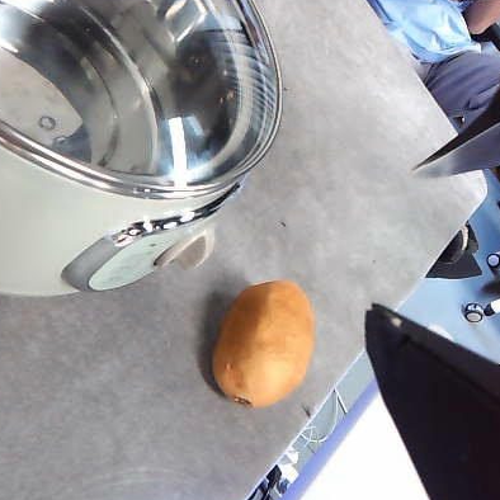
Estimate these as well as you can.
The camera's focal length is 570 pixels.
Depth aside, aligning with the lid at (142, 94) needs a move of 21mm left and 8mm up.
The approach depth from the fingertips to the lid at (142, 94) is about 281mm.
